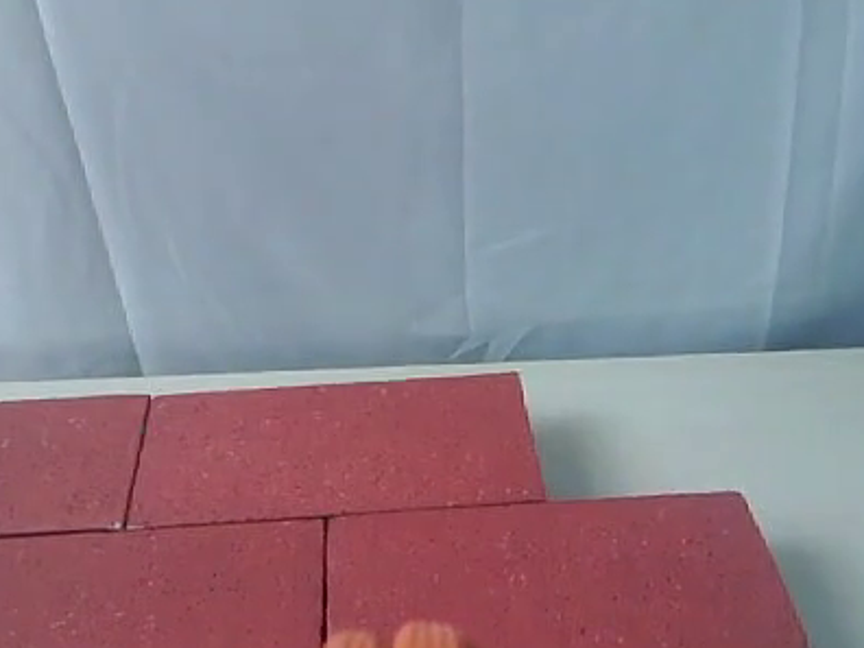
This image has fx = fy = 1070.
| the red brick located at column 422, row 441 z-depth (mm) | 643 |
| the red brick located at column 422, row 441 estimated length (mm) | 231 |
